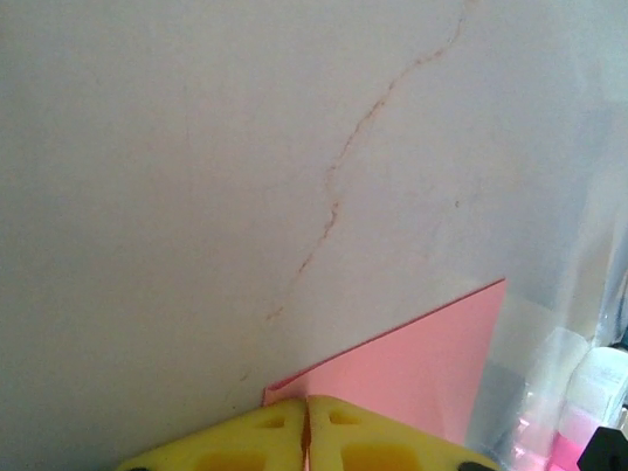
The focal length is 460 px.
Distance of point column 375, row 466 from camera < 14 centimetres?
yep
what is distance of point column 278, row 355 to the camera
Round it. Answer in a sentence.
I'd say 8 centimetres.
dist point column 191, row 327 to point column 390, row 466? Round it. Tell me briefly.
Approximately 4 centimetres.
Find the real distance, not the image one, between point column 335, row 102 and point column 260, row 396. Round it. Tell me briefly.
Around 5 centimetres, point to point.
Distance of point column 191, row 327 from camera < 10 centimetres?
yep
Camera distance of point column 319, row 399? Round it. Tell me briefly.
Close to 9 centimetres.
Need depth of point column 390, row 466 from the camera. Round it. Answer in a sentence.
I'd say 7 centimetres.
